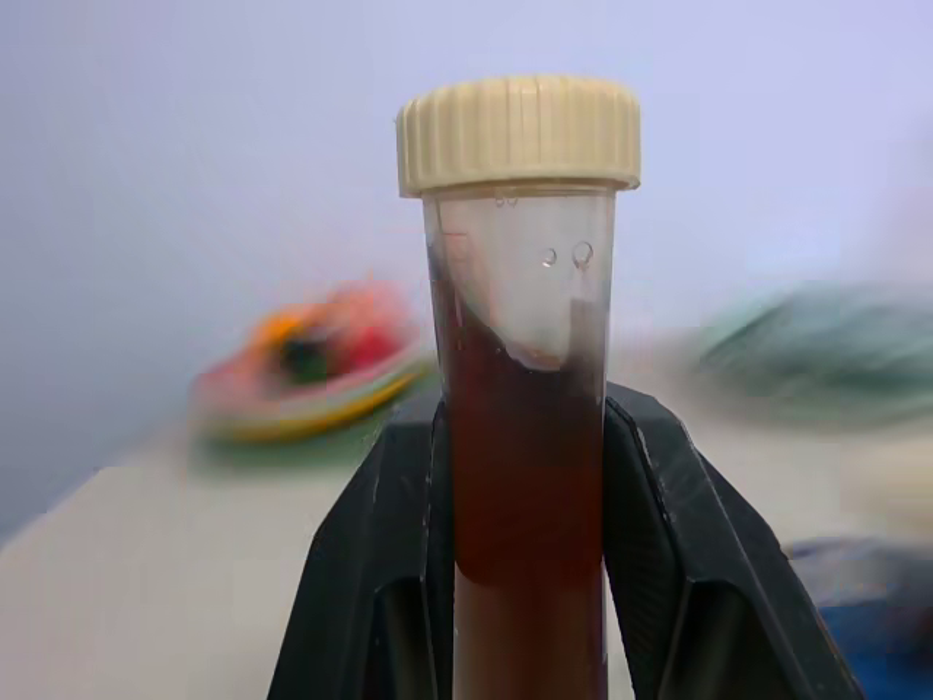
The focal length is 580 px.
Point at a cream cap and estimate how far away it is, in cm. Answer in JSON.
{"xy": [543, 127], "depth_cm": 6.6}
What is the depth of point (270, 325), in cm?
56.8
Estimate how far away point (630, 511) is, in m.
0.071
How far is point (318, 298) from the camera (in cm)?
59.7
